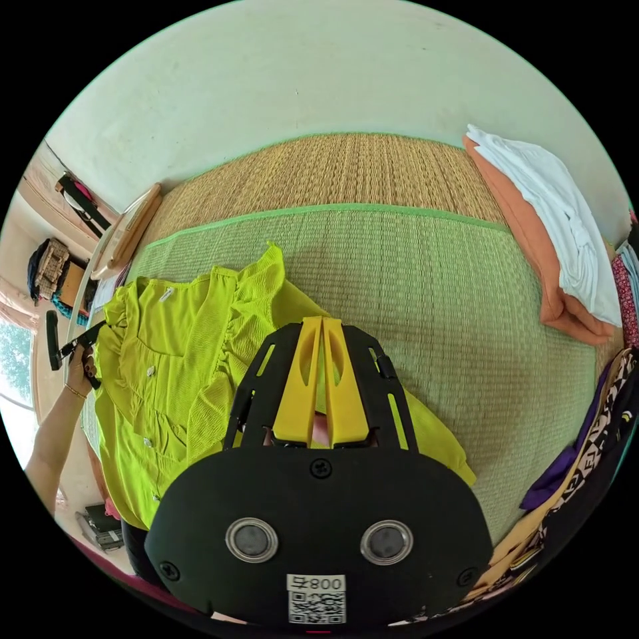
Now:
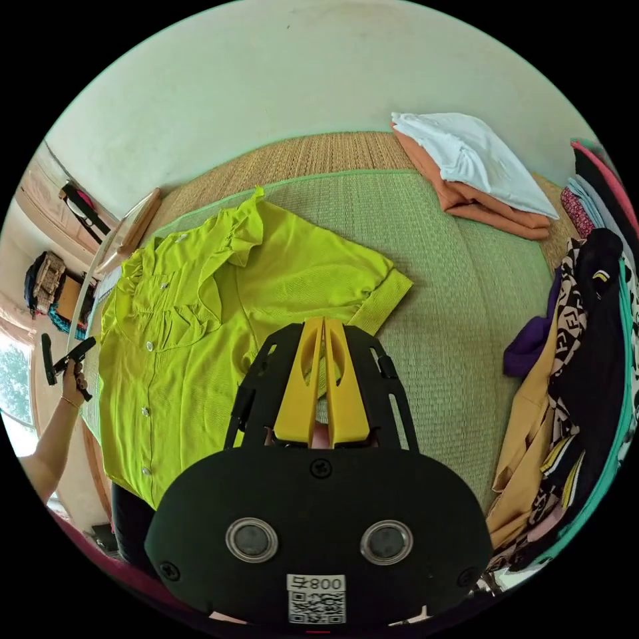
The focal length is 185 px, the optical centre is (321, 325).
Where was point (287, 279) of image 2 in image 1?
hidden
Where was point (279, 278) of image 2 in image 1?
hidden
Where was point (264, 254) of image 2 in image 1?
hidden
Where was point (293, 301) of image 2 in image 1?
hidden
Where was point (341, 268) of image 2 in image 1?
hidden
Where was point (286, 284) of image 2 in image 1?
hidden
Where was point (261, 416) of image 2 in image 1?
on the gripper
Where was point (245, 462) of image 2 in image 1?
on the gripper
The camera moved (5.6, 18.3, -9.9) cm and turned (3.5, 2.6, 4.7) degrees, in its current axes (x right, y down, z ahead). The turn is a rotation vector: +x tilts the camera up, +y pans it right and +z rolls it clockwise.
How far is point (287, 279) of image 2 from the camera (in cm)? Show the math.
In image 1: hidden, so can't triangulate
Depth ≈ 23.2 cm
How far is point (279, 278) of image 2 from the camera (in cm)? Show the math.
In image 1: hidden, so can't triangulate
Depth ≈ 23.5 cm
